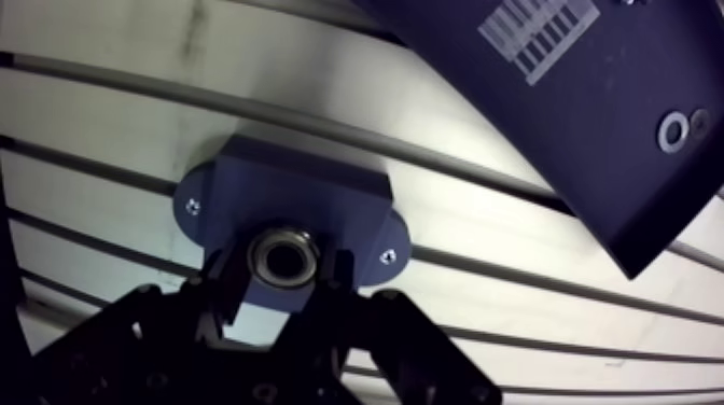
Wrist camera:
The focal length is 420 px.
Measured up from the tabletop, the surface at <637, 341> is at 0 mm.
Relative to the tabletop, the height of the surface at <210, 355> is 110 mm.
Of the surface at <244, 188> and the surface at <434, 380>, the surface at <434, 380> is higher.
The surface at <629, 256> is 20 mm above the tabletop.
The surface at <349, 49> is 0 mm above the tabletop.
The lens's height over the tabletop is 175 mm.
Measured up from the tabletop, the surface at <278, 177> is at 25 mm.
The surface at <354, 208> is 25 mm above the tabletop.
